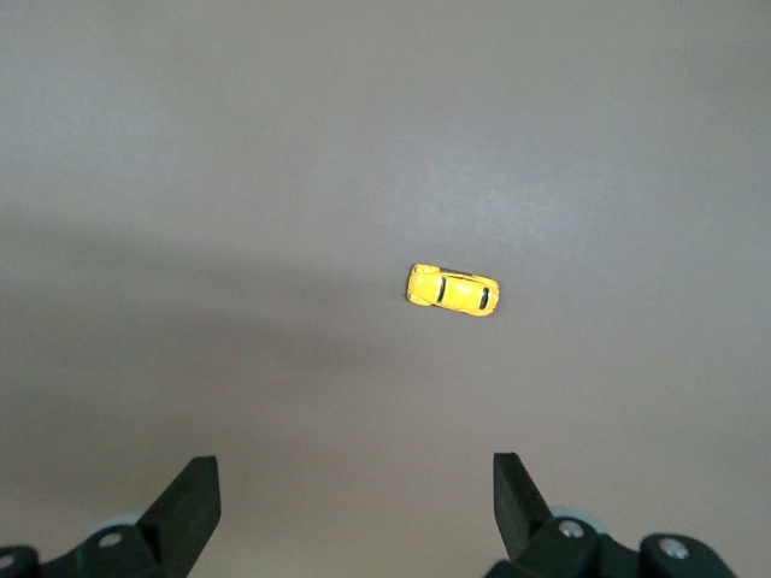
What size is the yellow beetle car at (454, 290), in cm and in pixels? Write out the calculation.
Physical size: about 10.3 cm
Edges: (409, 282), (498, 299)
Apparent size = sqrt((498 - 409)^2 + (299 - 282)^2) = 91 px
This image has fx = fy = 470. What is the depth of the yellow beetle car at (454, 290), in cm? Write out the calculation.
Distance = focal length * physical size / apparent size = 470 * 10.3 / 91 = 53.2 cm
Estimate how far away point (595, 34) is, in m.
0.525
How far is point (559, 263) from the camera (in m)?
0.556
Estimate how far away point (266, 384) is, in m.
0.586
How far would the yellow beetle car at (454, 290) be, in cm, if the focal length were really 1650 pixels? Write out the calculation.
Distance = focal length * physical size / apparent size = 1650 * 10.3 / 91 = 186.8 cm
